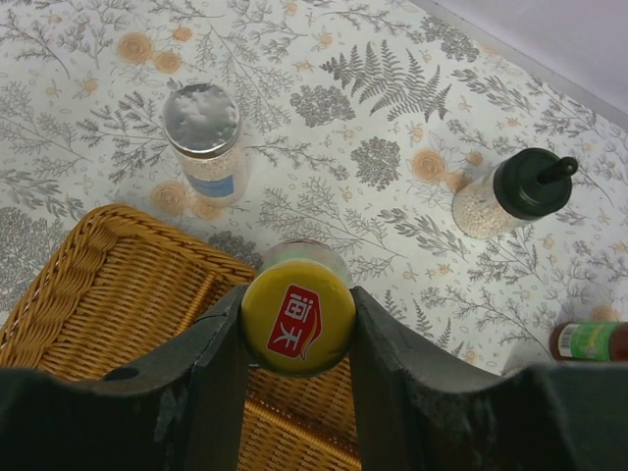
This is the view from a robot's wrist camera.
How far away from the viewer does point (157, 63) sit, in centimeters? 47.3 cm
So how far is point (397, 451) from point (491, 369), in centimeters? 43.7 cm
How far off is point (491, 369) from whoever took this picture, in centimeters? 45.1 cm
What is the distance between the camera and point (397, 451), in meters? 0.066 m
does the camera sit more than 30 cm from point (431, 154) yes
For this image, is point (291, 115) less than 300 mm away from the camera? no
